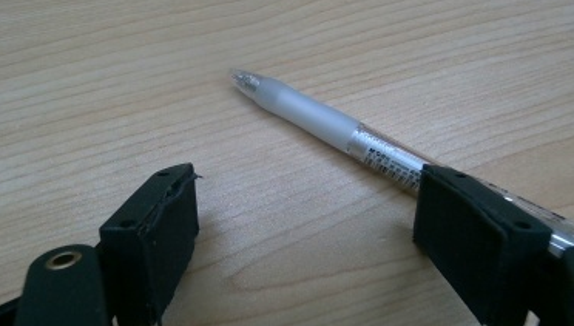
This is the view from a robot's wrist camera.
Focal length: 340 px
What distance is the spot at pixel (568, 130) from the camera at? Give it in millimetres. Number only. 132
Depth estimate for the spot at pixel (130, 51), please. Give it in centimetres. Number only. 14.5
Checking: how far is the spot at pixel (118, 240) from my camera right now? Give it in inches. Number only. 2.5
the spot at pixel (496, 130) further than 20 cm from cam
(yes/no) no
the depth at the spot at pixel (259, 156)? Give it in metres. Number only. 0.122
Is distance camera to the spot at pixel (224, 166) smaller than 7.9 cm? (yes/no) no
